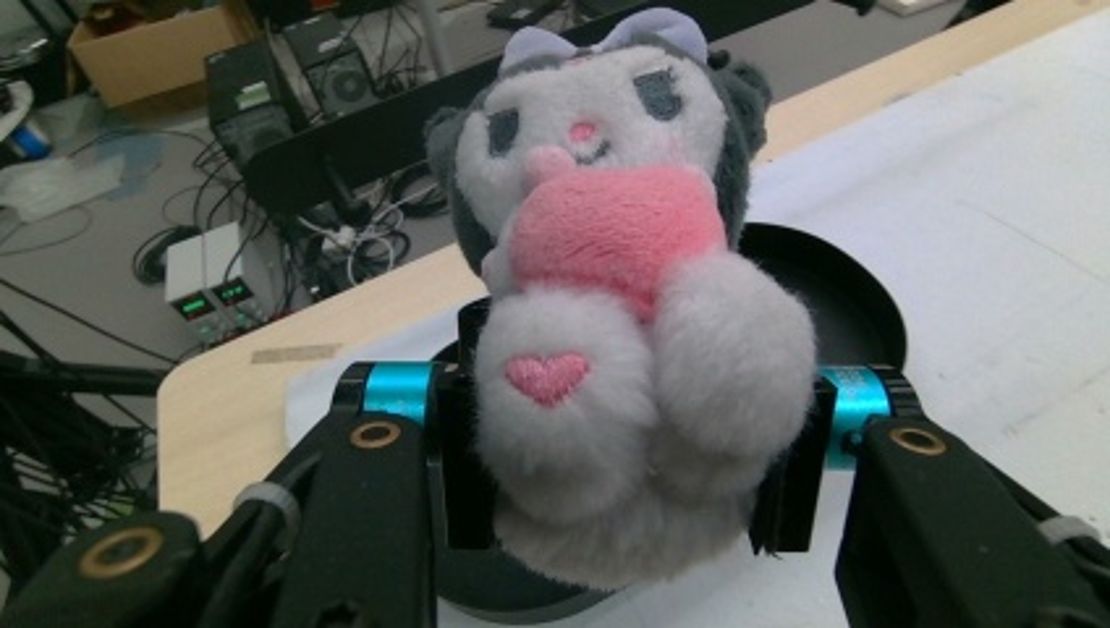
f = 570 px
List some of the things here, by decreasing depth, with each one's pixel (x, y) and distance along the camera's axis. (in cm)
cardboard box: [145, 61]; 187.4 cm
black computer tower: [339, 77]; 143.1 cm
black computer tower: [252, 105]; 125.2 cm
white power supply: [218, 281]; 119.9 cm
black round plate: [857, 320]; 33.6 cm

